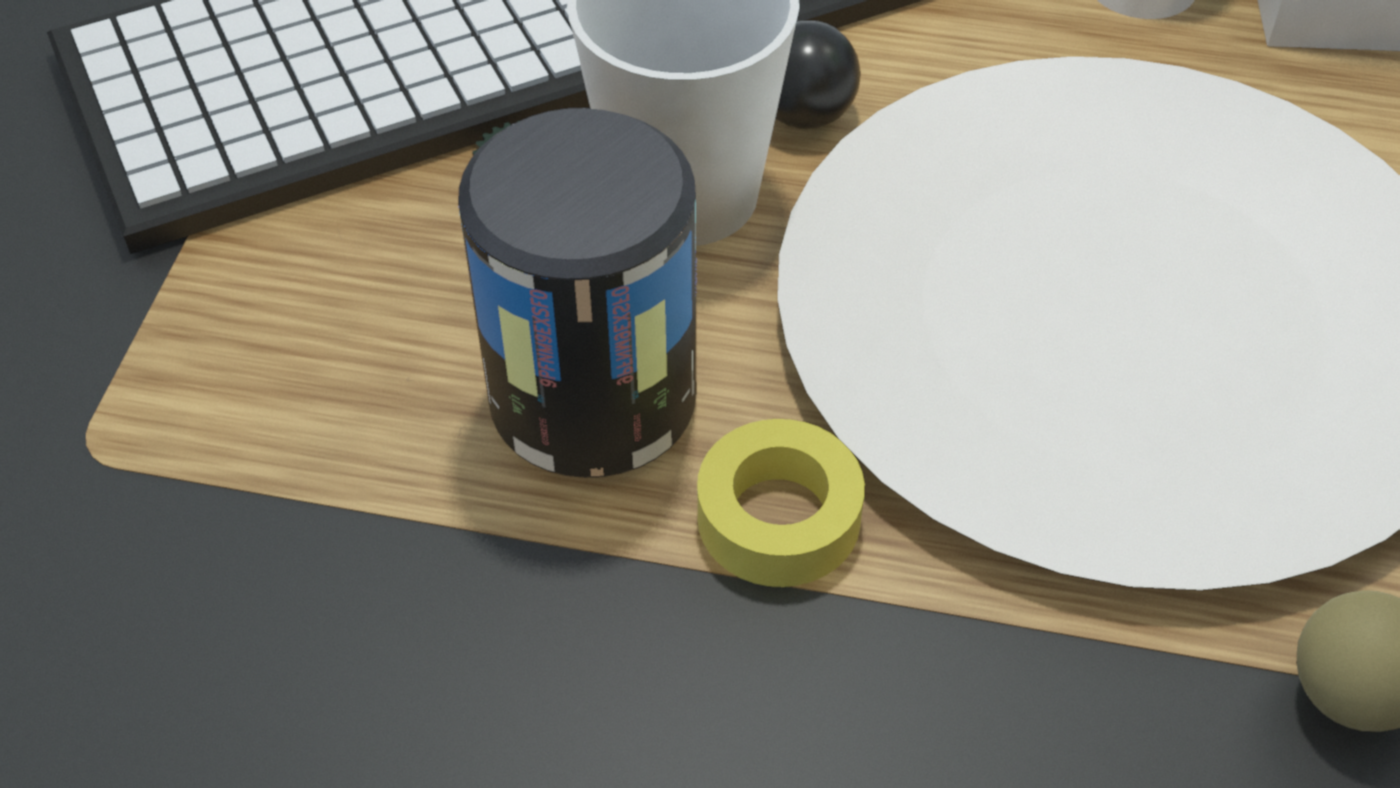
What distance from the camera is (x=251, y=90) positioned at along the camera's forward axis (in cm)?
71.5

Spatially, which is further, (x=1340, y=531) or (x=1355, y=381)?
(x=1355, y=381)

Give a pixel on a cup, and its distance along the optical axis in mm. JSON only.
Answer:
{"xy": [694, 104], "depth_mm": 611}

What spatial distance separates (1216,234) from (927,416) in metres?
0.151

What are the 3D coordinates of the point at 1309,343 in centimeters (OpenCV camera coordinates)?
(22.2, -1.8, 64.7)

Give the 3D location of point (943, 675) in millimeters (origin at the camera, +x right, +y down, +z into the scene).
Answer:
(78, 90, 567)

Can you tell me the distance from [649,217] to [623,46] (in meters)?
0.153

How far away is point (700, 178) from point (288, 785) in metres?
0.257

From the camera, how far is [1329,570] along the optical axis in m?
0.591

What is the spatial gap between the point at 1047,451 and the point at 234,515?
0.921ft

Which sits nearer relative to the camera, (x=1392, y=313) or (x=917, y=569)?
(x=917, y=569)

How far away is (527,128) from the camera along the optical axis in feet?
1.851

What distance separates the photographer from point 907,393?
0.624 m

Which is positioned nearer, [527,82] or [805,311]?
[805,311]

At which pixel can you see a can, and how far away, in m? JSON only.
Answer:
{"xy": [584, 288], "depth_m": 0.533}

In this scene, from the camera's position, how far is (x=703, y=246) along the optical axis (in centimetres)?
68.3

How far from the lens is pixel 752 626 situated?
22.77 inches

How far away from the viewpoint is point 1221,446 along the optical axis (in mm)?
618

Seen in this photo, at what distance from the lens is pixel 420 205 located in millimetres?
696
